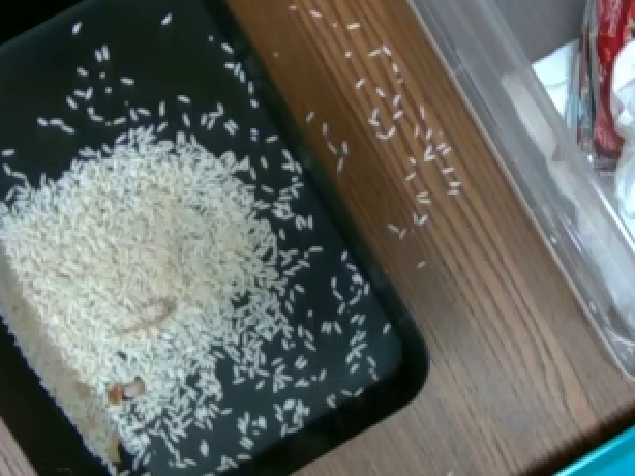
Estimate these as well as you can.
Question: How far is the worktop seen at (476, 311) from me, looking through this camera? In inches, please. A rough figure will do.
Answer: 14 in.

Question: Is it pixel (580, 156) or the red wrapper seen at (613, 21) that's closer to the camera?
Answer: Pixel (580, 156).

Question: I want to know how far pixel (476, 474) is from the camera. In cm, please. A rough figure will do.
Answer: 35 cm.

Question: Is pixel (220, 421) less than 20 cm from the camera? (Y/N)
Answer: N.

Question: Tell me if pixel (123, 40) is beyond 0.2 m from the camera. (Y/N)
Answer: Y.

